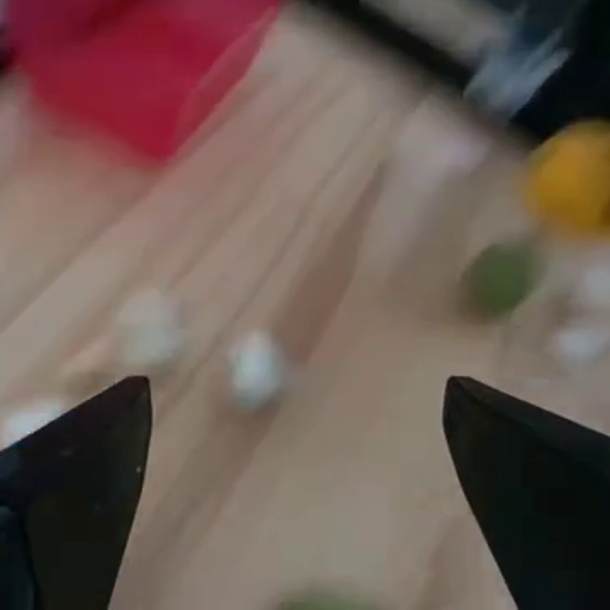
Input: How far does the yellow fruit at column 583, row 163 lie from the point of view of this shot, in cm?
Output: 26.4cm
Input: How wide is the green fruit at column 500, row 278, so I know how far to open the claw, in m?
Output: 0.059m
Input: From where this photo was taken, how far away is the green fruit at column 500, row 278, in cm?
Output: 36.5cm
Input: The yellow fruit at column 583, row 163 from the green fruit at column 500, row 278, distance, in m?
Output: 0.112m
